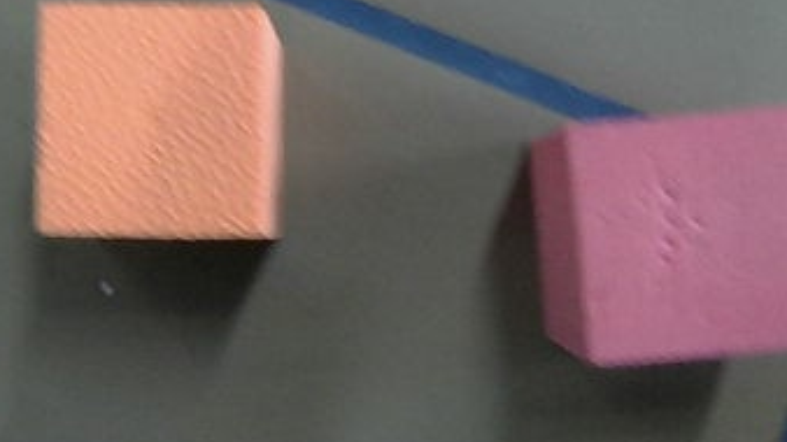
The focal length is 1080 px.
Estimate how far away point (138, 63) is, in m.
0.280
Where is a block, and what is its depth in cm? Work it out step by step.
Position in the image: (671, 219)
Edge pixels: (665, 117), (688, 358)
Span in the image = √((688 - 665)² + (358 - 117)²) = 242 px
Real span ≈ 6.2 cm
Distance from the camera = focal length · real span / span in the image = 1080 · 6.2 / 242 = 27.7 cm
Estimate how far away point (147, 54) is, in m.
0.280
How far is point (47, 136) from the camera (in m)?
0.280
